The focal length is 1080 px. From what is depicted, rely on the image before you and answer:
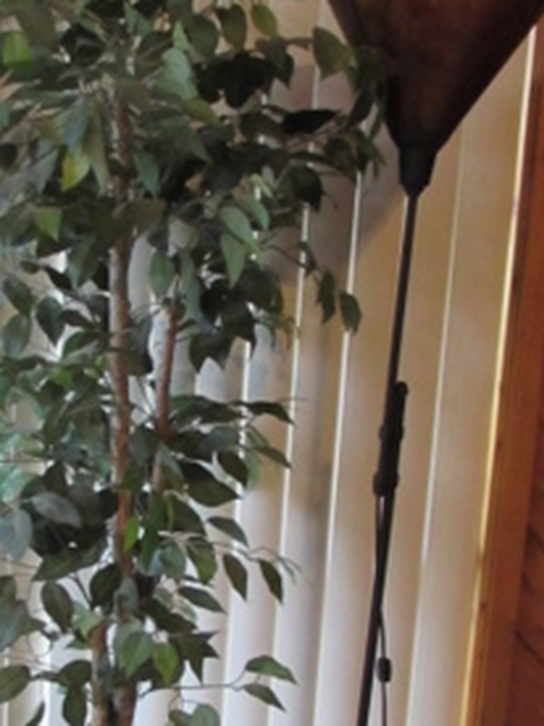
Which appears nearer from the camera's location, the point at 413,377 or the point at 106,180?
the point at 106,180

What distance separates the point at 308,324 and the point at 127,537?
1.75ft

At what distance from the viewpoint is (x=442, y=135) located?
4.78 feet

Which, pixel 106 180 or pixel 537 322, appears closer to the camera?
pixel 106 180

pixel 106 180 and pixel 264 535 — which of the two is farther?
pixel 264 535

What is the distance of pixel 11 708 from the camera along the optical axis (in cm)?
171

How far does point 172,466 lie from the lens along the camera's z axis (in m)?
1.32

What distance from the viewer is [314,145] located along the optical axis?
5.24 feet

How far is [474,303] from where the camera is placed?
1.73m

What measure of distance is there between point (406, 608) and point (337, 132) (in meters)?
0.77

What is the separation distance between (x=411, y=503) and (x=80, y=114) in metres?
0.85

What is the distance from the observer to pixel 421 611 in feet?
5.72

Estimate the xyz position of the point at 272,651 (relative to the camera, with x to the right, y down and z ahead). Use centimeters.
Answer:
(0, 47, 172)

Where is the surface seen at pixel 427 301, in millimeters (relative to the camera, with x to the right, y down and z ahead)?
(239, -92, 1725)

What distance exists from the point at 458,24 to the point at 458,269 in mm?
442

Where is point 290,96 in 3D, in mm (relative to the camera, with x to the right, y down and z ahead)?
(25, -391, 1675)

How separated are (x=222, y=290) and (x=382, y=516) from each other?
0.38m

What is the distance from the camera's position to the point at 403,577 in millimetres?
1741

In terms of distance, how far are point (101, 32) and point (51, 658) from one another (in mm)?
948

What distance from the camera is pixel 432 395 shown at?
5.70 ft

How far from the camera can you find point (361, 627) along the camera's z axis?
5.67 feet
